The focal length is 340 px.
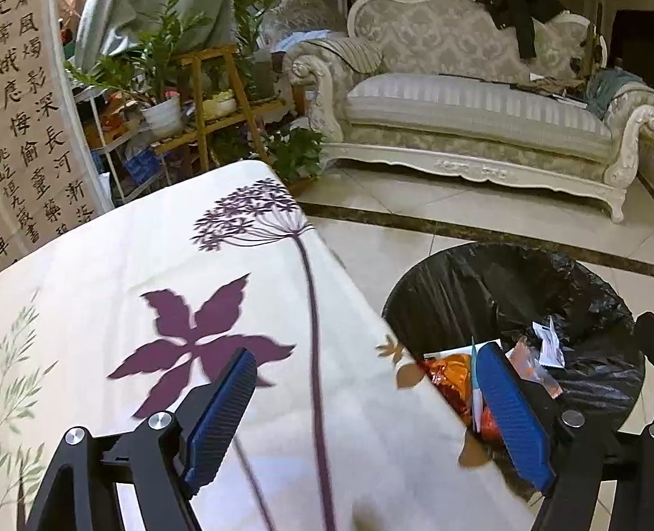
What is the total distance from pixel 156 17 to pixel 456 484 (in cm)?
165.2

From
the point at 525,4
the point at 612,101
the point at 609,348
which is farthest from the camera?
the point at 525,4

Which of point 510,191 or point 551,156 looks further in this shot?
point 510,191

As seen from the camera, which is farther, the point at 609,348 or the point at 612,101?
the point at 612,101

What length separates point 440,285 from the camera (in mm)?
351

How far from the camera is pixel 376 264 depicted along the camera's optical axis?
3.854 ft

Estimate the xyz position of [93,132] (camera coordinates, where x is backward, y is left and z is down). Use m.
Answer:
(-0.978, 0.922, -0.503)

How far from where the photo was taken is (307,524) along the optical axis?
0.12 metres

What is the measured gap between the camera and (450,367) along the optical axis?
0.29m

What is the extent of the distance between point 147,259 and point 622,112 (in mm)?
1712

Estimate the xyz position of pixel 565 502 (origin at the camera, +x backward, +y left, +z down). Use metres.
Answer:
(-0.039, -0.044, 0.047)

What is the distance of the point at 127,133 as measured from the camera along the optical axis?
1116 mm

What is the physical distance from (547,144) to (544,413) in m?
1.48

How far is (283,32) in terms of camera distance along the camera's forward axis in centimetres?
245.3

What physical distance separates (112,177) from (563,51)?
92.77 inches

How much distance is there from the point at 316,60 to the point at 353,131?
0.40 meters

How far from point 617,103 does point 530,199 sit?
0.68 metres

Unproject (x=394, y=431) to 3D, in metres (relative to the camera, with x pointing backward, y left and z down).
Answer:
(-0.150, -0.032, 0.083)

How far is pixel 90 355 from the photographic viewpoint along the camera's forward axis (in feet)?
0.68

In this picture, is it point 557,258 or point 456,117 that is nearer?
point 557,258

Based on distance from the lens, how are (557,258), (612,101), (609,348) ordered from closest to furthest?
1. (609,348)
2. (557,258)
3. (612,101)

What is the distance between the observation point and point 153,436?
0.07 m

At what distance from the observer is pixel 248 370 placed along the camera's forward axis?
110 mm
